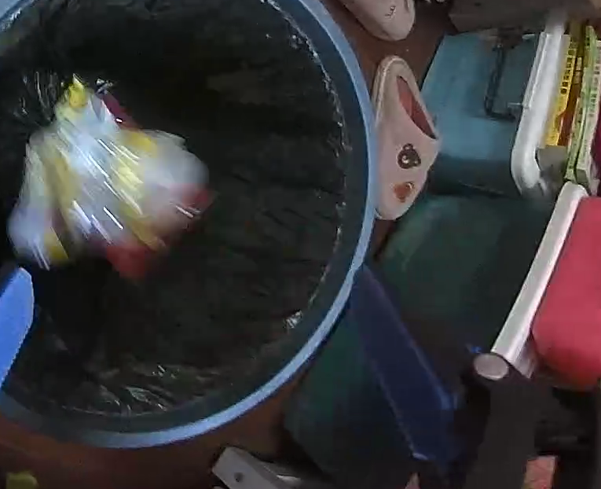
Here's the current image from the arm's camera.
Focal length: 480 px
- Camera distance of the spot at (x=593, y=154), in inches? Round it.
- 25 in.
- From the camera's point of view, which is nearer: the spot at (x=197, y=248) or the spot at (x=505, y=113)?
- The spot at (x=197, y=248).
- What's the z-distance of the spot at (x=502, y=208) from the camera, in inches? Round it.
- 27 in.
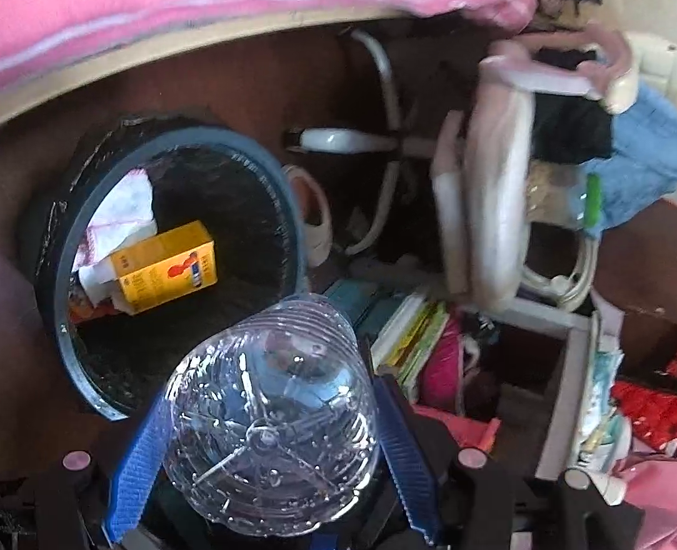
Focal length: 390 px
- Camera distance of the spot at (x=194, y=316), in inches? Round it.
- 17 in.
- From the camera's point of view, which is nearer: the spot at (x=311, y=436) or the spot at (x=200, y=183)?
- The spot at (x=311, y=436).
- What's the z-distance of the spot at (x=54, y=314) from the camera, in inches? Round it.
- 7 in.
